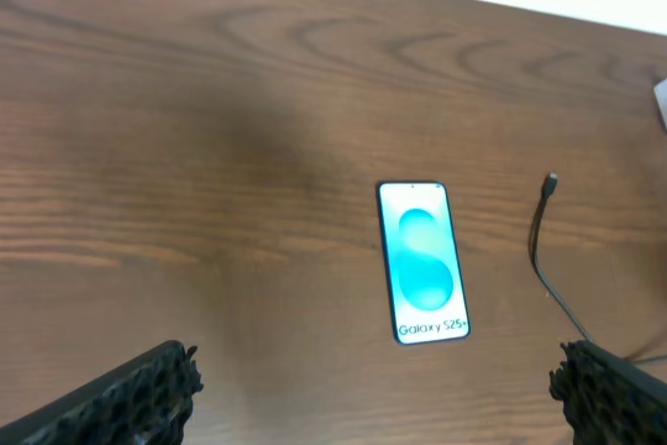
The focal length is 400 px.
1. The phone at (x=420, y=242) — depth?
392 mm
